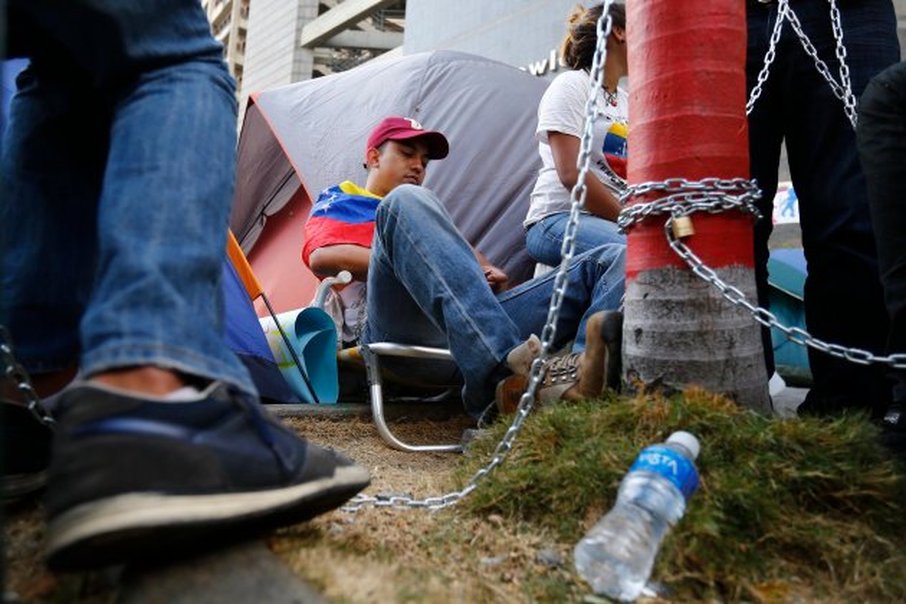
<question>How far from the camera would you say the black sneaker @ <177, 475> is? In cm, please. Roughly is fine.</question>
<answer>81 centimeters.</answer>
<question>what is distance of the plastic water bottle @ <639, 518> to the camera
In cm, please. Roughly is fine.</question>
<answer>100 centimeters.</answer>
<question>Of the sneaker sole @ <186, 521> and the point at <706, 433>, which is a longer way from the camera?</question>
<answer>The point at <706, 433>.</answer>
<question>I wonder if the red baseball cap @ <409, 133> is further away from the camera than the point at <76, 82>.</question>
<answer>Yes.</answer>
